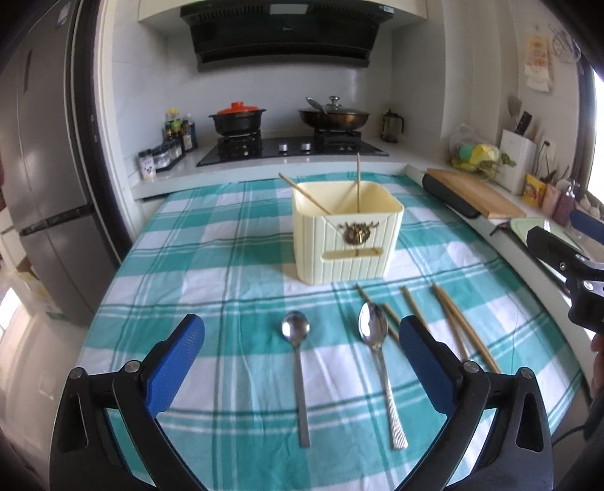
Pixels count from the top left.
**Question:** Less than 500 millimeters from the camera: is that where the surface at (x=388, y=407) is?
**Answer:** yes

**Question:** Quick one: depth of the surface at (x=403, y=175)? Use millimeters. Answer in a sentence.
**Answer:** The surface at (x=403, y=175) appears at a camera distance of 791 millimeters.

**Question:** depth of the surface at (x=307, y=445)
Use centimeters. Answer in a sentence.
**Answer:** Measured from the camera, the surface at (x=307, y=445) is 17.9 centimeters away.

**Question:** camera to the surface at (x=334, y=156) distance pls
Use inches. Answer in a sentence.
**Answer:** The camera sees the surface at (x=334, y=156) at a depth of 31.7 inches.

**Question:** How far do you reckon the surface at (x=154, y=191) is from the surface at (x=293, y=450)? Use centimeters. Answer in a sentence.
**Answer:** The 3D distance between the surface at (x=154, y=191) and the surface at (x=293, y=450) comes to 83.7 centimeters.

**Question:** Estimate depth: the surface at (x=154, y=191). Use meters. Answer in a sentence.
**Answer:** From where the picture was taken, the surface at (x=154, y=191) is about 0.694 meters away.

